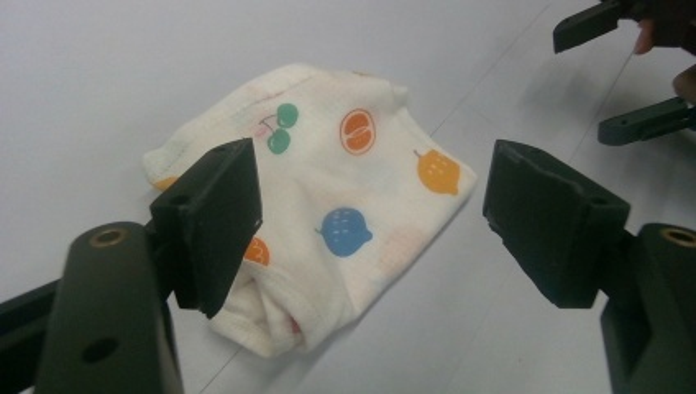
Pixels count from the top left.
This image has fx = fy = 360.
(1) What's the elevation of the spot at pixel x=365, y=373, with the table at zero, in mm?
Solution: Roughly 0 millimeters
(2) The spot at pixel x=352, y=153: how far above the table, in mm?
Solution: Roughly 17 millimeters
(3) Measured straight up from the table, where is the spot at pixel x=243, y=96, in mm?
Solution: Roughly 31 millimeters
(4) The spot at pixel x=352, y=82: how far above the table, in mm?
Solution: Roughly 28 millimeters
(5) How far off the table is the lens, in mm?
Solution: Roughly 192 millimeters
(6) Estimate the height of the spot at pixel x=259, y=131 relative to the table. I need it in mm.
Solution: Roughly 29 millimeters
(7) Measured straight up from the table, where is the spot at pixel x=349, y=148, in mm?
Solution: Roughly 18 millimeters
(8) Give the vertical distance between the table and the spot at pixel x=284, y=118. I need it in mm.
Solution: Roughly 26 millimeters
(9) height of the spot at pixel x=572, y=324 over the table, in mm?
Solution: Roughly 0 millimeters
